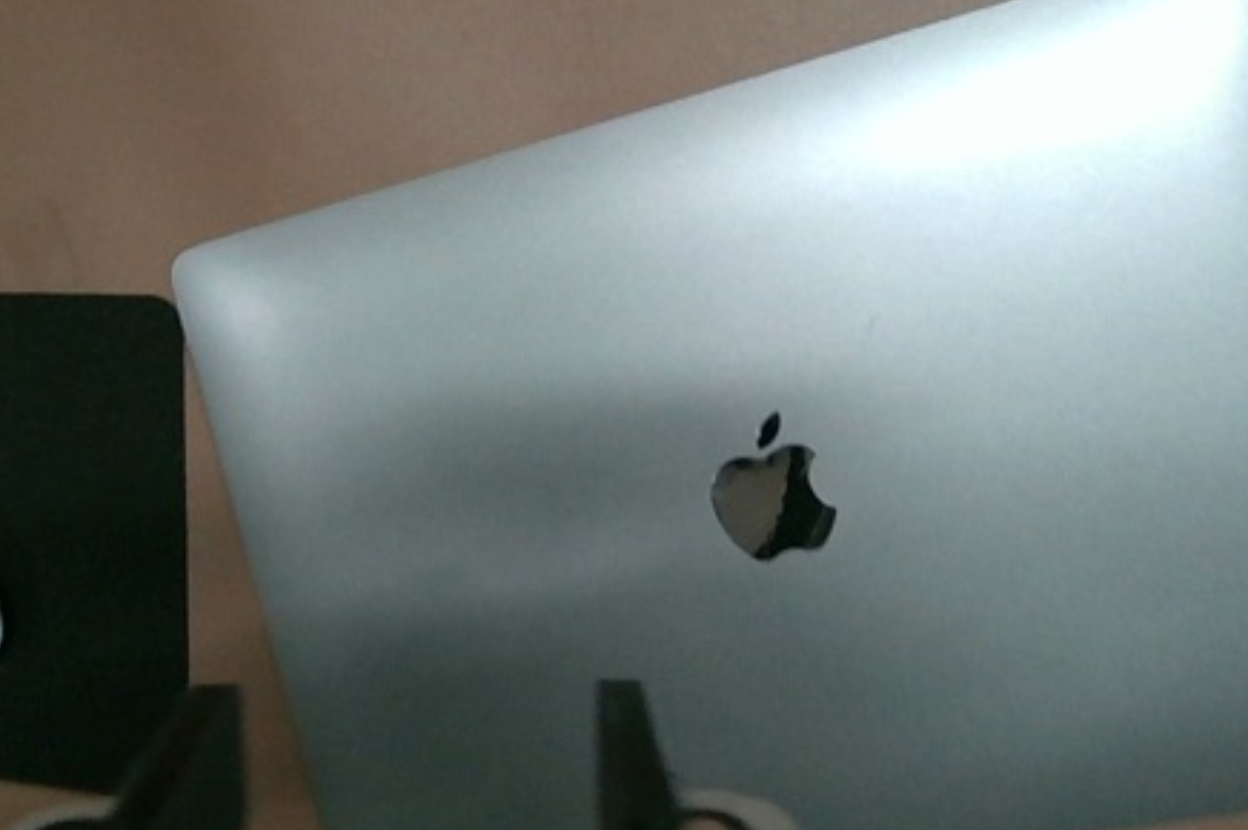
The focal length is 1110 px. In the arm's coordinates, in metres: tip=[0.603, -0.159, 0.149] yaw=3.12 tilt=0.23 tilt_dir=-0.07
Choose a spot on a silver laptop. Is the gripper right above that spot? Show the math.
Silver laptop: at (1031, 264)
Where the gripper would land: (575, 503)
Error right in the image ≈ 0.116 m
Error up in the image ≈ 0.065 m
Image right, in the arm's axes = (cos(yaw), sin(yaw)) = (cos(3.12), sin(3.12)) = (-1.000, 0.022)
Image up, in the arm's axes = (-sin(yaw), cos(yaw)) = (-0.022, -1.000)
Move = error right × image right + error up × image up = 0.116 × (-1.000, 0.022) + 0.065 × (-0.022, -1.000) = (-0.117, -0.062) m
New position = tip + move = (0.603, -0.159) + (-0.117, -0.062) = (0.486, -0.221) m
Distance to move = √((-0.117)² + (-0.062)²) = 0.132 m
Lined up (within 0.02 m)? 0.132 ≥ 0.02, so no
